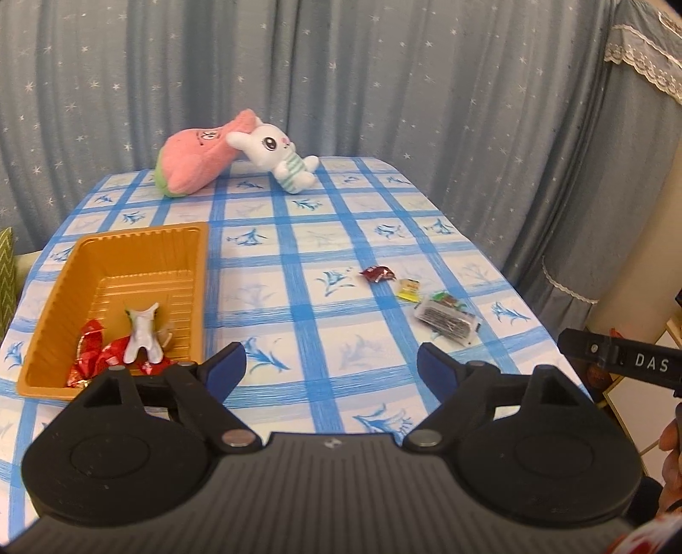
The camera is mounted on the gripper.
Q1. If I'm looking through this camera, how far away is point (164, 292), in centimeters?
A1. Point (164, 292) sits about 39.7 centimeters away.

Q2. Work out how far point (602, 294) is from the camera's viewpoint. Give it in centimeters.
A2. 106.0 centimeters, roughly.

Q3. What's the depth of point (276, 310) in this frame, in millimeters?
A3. That's 397 millimeters.

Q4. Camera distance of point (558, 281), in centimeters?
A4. That's 114.3 centimeters.

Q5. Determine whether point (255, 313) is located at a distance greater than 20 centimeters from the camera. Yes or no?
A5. Yes

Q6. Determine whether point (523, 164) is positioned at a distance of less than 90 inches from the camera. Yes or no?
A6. Yes

